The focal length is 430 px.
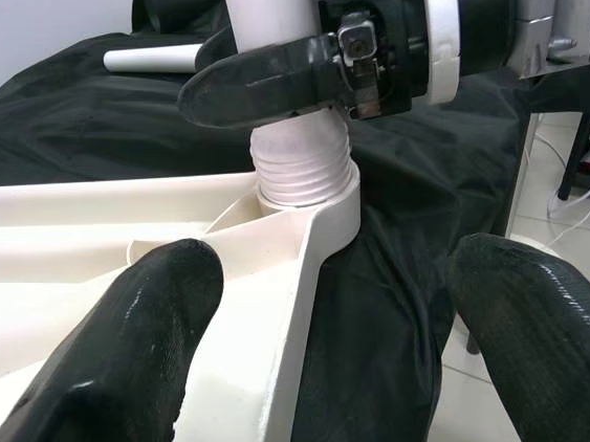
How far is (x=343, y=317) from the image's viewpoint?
0.645ft

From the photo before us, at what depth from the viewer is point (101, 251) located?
0.234 metres

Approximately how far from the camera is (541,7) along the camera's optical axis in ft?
0.462

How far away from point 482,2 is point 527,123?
0.607 ft

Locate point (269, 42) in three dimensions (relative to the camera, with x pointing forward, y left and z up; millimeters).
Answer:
(160, 9, 67)

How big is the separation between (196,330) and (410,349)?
125 mm

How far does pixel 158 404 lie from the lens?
0.065 meters

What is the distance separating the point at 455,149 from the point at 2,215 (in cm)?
29.2

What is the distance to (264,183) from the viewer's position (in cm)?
20.8

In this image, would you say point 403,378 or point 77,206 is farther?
point 77,206

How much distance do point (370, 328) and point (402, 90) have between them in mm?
103

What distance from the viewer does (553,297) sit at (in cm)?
6.6

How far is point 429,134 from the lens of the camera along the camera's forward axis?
292mm

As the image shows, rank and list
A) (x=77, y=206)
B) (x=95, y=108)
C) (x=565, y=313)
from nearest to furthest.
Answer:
1. (x=565, y=313)
2. (x=77, y=206)
3. (x=95, y=108)

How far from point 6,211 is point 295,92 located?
21.2cm

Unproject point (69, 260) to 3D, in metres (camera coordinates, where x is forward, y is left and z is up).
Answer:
(0.237, 0.126, -0.022)

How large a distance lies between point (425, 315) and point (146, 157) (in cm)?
24.0

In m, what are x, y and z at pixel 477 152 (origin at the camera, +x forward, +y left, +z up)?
(0.274, -0.119, 0.045)

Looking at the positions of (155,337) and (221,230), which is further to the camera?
(221,230)

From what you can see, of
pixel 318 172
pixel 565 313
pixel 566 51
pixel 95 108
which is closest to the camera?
pixel 565 313

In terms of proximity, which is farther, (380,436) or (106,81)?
(106,81)

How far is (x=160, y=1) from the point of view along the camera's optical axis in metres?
0.590

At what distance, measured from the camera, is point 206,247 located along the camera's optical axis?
0.096 meters
